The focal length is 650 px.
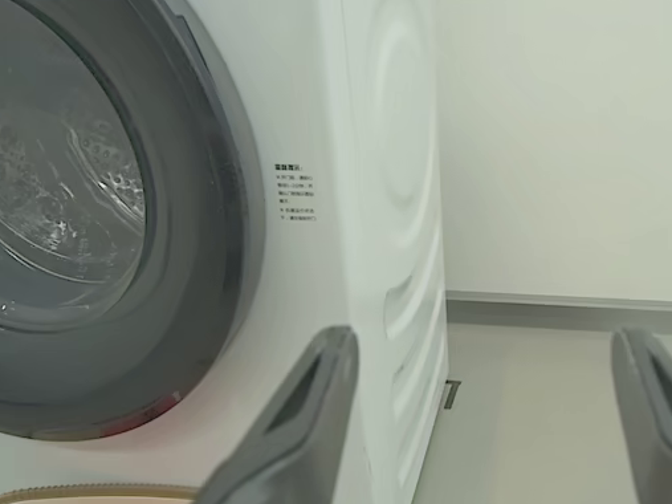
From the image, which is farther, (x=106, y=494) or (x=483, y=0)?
(x=483, y=0)

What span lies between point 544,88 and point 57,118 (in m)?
0.720

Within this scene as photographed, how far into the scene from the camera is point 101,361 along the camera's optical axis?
2.000 ft

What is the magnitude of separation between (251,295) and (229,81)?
6.44 inches

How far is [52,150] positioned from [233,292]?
0.215 meters

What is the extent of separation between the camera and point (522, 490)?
0.793 metres

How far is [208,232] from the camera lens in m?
0.520

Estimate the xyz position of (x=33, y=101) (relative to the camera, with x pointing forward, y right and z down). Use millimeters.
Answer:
(596, -242, -119)

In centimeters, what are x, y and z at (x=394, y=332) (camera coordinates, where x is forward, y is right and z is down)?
(67.5, 5.9, 8.4)

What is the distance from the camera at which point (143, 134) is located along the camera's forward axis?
53.8 cm

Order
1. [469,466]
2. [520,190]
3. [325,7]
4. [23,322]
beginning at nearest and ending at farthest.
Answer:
[325,7]
[23,322]
[469,466]
[520,190]

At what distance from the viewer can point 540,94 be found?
3.408ft

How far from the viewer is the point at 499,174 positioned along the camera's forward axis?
1.103 m

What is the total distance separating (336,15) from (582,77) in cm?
63.6

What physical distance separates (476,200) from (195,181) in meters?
0.704

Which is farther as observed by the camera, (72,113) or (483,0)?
(483,0)

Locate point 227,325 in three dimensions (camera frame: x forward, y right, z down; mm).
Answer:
(537, -86, 60)

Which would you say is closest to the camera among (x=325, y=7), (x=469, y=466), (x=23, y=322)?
(x=325, y=7)

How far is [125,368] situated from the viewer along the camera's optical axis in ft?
1.940

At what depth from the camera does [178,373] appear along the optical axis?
0.566 metres

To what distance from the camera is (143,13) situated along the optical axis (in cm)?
48.3

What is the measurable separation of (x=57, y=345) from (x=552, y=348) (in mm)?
815
